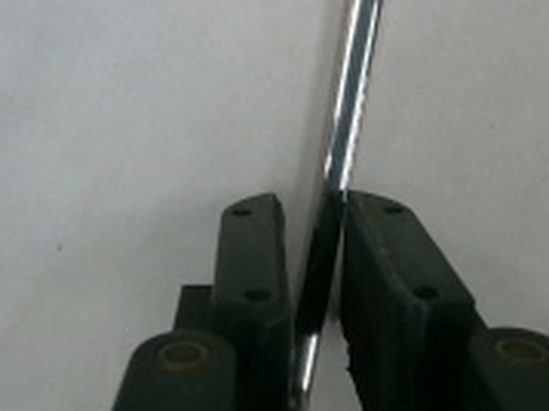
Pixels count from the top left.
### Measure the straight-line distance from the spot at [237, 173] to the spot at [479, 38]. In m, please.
0.047

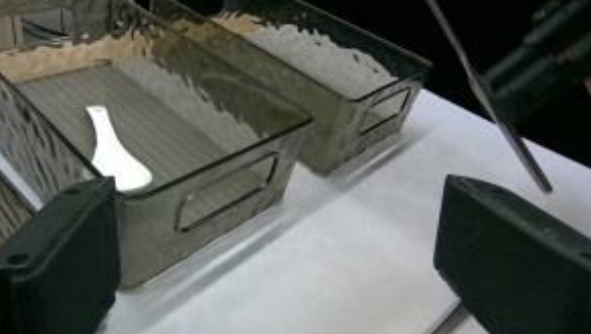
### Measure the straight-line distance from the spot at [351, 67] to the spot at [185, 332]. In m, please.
0.353

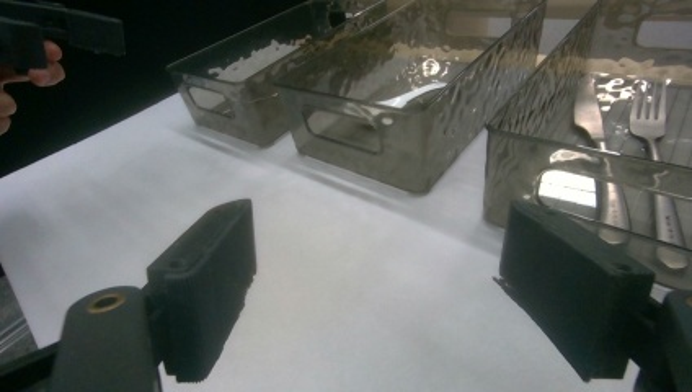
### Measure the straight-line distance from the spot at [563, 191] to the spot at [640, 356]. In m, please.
0.165

